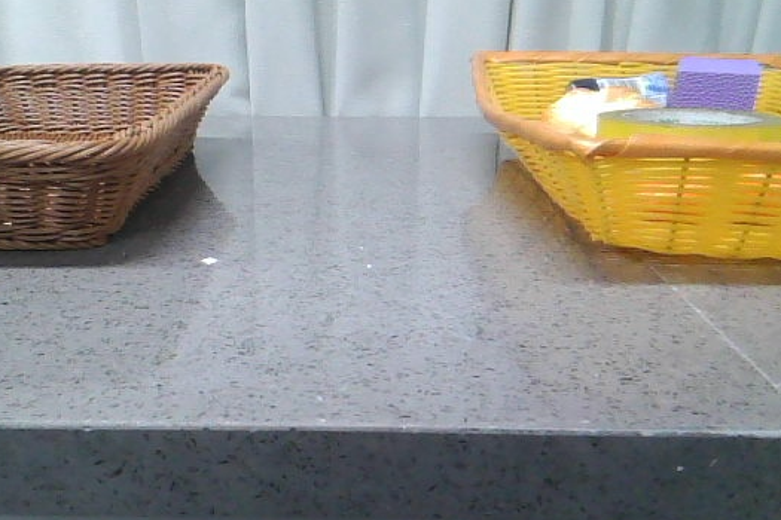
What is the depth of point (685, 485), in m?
0.256
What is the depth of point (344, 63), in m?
0.812
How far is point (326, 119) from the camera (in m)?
0.852
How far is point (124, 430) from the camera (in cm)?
25.2
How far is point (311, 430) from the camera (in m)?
0.251
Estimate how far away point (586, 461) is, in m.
0.254
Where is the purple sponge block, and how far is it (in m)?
(695, 83), 0.591 m
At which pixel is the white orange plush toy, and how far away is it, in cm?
(576, 110), 58.2 cm
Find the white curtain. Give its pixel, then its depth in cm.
(289, 42), 79.9 cm
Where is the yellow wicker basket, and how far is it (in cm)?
(738, 196), 34.5 cm
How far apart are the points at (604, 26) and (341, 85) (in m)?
0.302
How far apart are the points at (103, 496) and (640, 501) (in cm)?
19.1
